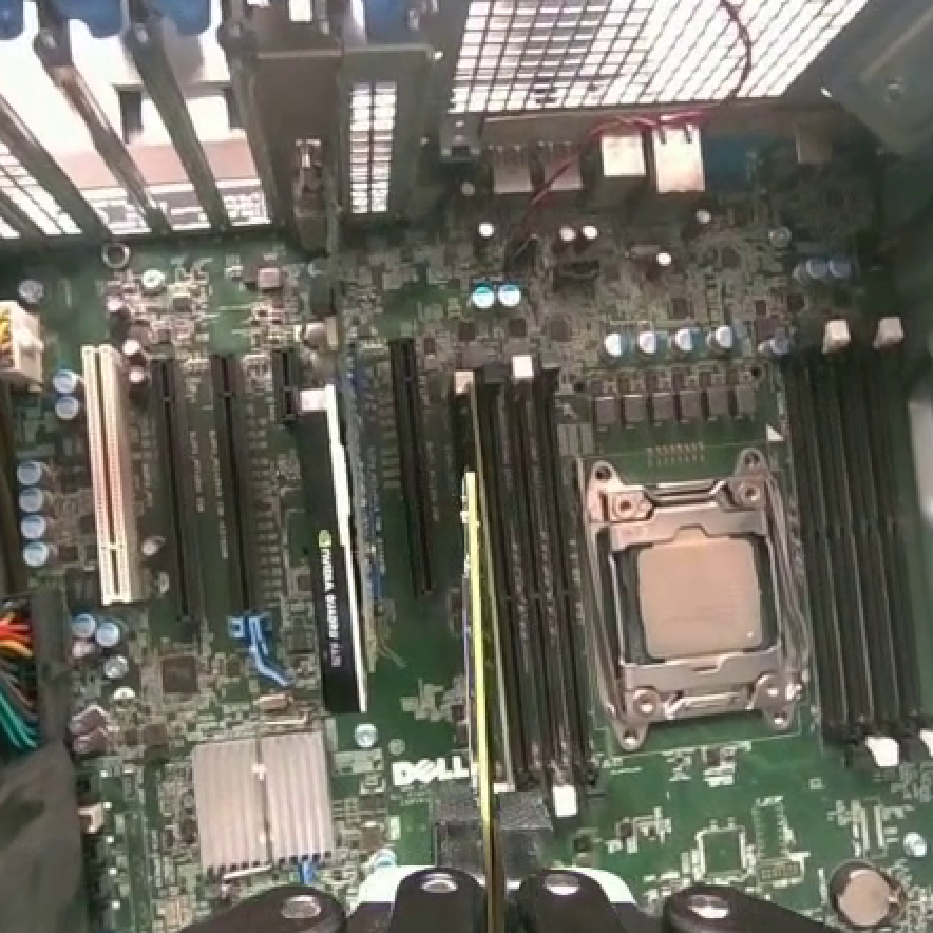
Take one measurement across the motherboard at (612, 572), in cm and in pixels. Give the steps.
True size ≈ 29.9 cm
Edge pixels: (73, 637), (909, 537)
Size in the image = √((909 − 73)² + (637 − 537)²) = 842 px
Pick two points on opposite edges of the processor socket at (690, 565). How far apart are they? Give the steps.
True size ≈ 8.2 cm
Edge pixels: (683, 484), (704, 713)
Size in the image = √((704 − 683)² + (713 − 484)²) = 230 px
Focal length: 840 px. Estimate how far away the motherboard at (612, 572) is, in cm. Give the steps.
Distance from the camera = focal length × true size ÷ size in the image = 840 × 29.9 ÷ 842 = 29.8 cm
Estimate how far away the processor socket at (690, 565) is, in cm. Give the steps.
Distance from the camera = focal length × true size ÷ size in the image = 840 × 8.2 ÷ 230 = 29.9 cm
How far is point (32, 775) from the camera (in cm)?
23.3
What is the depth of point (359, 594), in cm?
22.5
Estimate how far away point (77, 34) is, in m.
0.183
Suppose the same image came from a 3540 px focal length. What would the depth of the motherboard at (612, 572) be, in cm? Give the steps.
Distance from the camera = focal length × true size ÷ size in the image = 3540 × 29.9 ÷ 842 = 125.7 cm
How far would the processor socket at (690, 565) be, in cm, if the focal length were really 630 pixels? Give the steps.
Distance from the camera = focal length × true size ÷ size in the image = 630 × 8.2 ÷ 230 = 22.5 cm
